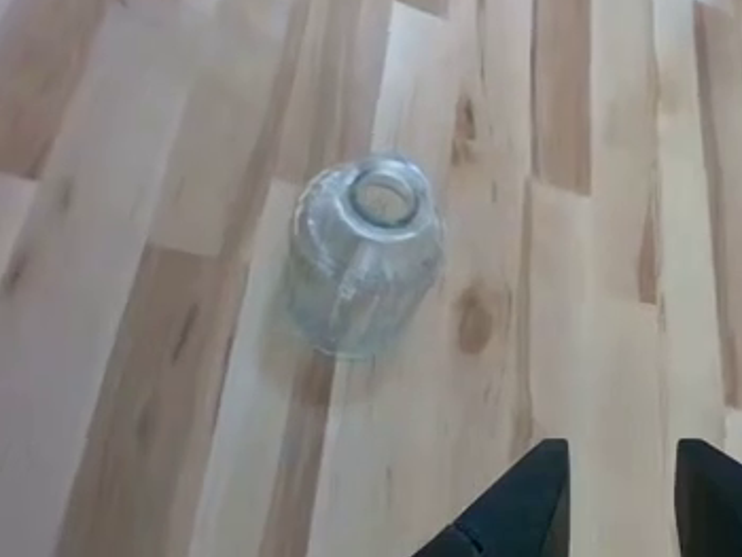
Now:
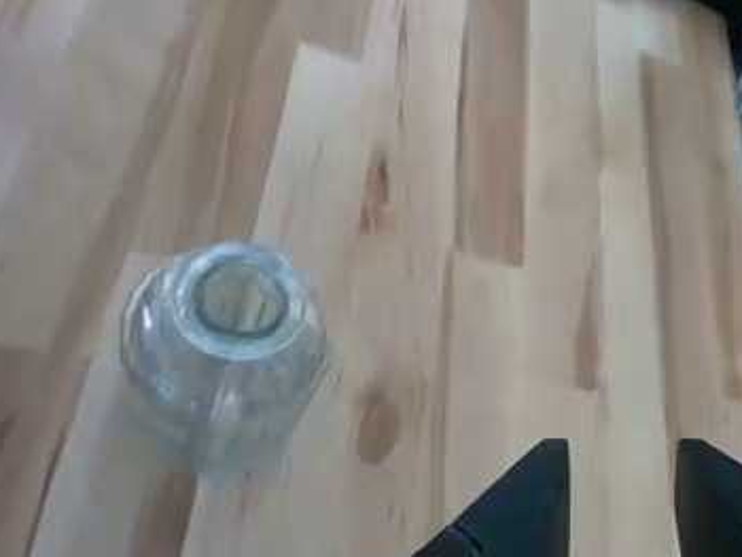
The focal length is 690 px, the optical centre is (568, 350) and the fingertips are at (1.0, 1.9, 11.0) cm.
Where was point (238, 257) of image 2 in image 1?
[381, 162]
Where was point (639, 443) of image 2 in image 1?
[694, 351]
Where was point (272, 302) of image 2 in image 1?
[405, 200]
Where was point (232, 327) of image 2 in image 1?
[377, 217]
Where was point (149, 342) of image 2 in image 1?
[316, 231]
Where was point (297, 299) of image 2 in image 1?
[425, 198]
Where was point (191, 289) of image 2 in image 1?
[349, 185]
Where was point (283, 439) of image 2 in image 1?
[399, 331]
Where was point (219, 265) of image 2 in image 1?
[368, 168]
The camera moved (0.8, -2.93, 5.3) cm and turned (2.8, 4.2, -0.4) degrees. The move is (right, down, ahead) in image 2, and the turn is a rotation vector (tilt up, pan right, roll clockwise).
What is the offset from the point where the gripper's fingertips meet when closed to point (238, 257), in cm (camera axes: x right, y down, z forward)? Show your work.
Match in image 1: (381, 162)
Lens distortion: small
Corrected for the turn = (381, 162) rotated by (-2.8, -4.2, 0.4) degrees = (329, 192)
Shift in x = 329 − 238 = 91 px
Pixels from centre = 329 − 568 = -239 px
Depth = (focal length × move right − pixels from centre × move ahead) / shift = (690 × 0.8 − (-239) × 5.3) / 91 = (552 − (-1266.7)) / 91 = 1818.7 / 91 = 20.0 cm
Right of the camera = (x − centre x) × depth / focal length = (238 − 568) × 20.0 / 690 = -9.6 cm
Down from the camera = (y − centre y) × depth / focal length = (257 − 350) × 20.0 / 690 = -2.7 cm
Offset = (right, down, depth) − fingertips = (-9.6, -2.7, 20.0) − (1.0, 1.9, 11.0) = (-10.6, -4.6, 9.0) cm
Between the fingers? no
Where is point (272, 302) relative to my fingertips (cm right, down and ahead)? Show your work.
Match in image 1: (405, 200)
Lens distortion: small
Corrected for the turn = (405, 200) rotated by (-2.8, -4.2, 0.4) degrees = (353, 231)
Shift in x = 353 − 272 = 81 px
Pixels from centre = 353 − 568 = -215 px
Depth = (focal length × move right − pixels from centre × move ahead) / shift = (690 × 0.8 − (-215) × 5.3) / 81 = (552 − (-1139.5)) / 81 = 1691.5 / 81 = 20.9 cm
Right of the camera = (x − centre x) × depth / focal length = (272 − 568) × 20.9 / 690 = -9.0 cm
Down from the camera = (y − centre y) × depth / focal length = (302 − 350) × 20.9 / 690 = -1.5 cm
Offset = (right, down, depth) − fingertips = (-9.0, -1.5, 20.9) − (1.0, 1.9, 11.0) = (-10.0, -3.4, 9.9) cm
Between the fingers? no
